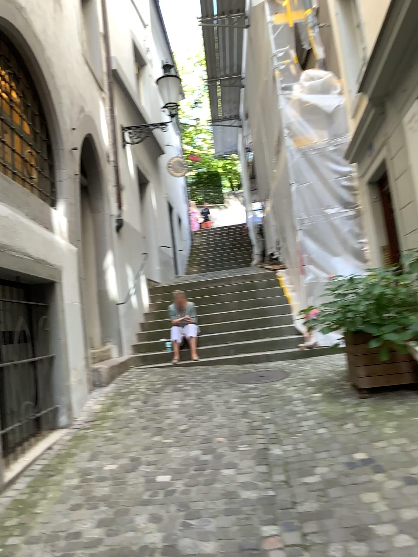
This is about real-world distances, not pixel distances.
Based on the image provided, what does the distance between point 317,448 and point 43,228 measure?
320 cm

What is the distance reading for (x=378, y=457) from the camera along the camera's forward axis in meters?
2.86

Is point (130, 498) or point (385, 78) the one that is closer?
point (130, 498)

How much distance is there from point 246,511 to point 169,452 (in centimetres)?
108

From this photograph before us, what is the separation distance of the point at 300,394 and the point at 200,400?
1.03 m

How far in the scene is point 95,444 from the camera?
385cm

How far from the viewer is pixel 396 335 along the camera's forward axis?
396 centimetres

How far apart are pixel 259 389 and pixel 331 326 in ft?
4.10

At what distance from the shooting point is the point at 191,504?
2625 mm

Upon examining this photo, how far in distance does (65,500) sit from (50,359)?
188 cm

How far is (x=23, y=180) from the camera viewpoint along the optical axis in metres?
4.30

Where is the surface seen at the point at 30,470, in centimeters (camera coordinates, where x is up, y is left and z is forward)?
(-142, 132, 343)

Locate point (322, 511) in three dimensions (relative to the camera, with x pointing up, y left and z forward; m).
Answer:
(-1.20, -0.58, 2.38)

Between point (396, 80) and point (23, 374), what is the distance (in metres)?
4.23

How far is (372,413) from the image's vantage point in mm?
3598

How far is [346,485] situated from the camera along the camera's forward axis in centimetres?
259

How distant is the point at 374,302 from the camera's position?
13.2 ft

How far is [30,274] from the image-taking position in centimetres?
408

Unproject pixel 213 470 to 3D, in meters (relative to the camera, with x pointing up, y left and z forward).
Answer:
(-1.27, -0.02, 3.06)
